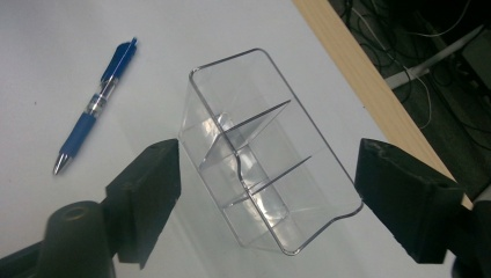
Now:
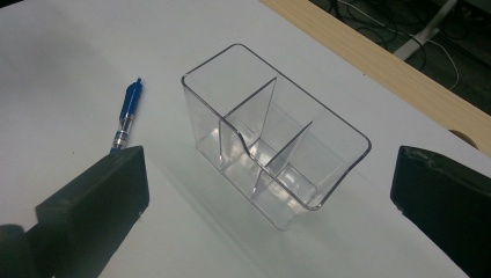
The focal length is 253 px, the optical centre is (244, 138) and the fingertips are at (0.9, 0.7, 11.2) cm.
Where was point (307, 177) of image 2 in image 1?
[282, 199]
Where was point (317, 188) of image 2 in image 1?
[290, 213]
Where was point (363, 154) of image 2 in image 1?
[353, 212]
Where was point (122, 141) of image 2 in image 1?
[98, 107]
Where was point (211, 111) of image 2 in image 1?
[212, 120]
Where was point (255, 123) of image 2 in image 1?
[249, 133]
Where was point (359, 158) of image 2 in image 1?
[348, 214]
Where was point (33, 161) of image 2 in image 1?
out of view
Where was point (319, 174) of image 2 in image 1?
[297, 201]
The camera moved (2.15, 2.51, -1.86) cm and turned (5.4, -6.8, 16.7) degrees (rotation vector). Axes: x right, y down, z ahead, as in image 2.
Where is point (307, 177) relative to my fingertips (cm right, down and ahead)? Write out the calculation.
Match in image 1: (282, 199)
Lens distortion: small
With the camera's turn undone = (282, 199) rotated by (-5.4, 6.8, -16.7) degrees = (335, 208)
Shift in y = 208 − 177 = 31 px
Pixels from centre = 208 − 138 = 70 px
Depth = (focal length × move down − pixels from centre × move ahead) / shift = (253 × 2.51 − 70 × (-1.86)) / 31 = (635.03 − (-130.2)) / 31 = 765.23 / 31 = 24.7 cm
Right of the camera = (x − centre x) × depth / focal length = (307 − 244) × 24.7 / 253 = 6.2 cm
Down from the camera = (y − centre y) × depth / focal length = (177 − 138) × 24.7 / 253 = 3.8 cm
Offset = (right, down, depth) − fingertips = (6.2, 3.8, 24.7) − (0.9, 0.7, 11.2) = (5.3, 3.1, 13.5) cm
Between the fingers? no
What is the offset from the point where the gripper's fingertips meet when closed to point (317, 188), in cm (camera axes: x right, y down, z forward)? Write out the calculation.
Match in image 1: (290, 213)
Lens distortion: small
With the camera's turn undone = (290, 213) rotated by (-5.4, 6.8, -16.7) degrees = (348, 220)
Shift in y = 220 − 188 = 32 px
Pixels from centre = 220 − 138 = 82 px
Depth = (focal length × move down − pixels from centre × move ahead) / shift = (253 × 2.51 − 82 × (-1.86)) / 32 = (635.03 − (-152.52)) / 32 = 787.55 / 32 = 24.6 cm
Right of the camera = (x − centre x) × depth / focal length = (317 − 244) × 24.6 / 253 = 7.1 cm
Down from the camera = (y − centre y) × depth / focal length = (188 − 138) × 24.6 / 253 = 4.9 cm
Offset = (right, down, depth) − fingertips = (7.1, 4.9, 24.6) − (0.9, 0.7, 11.2) = (6.2, 4.2, 13.4) cm
Between the fingers? no
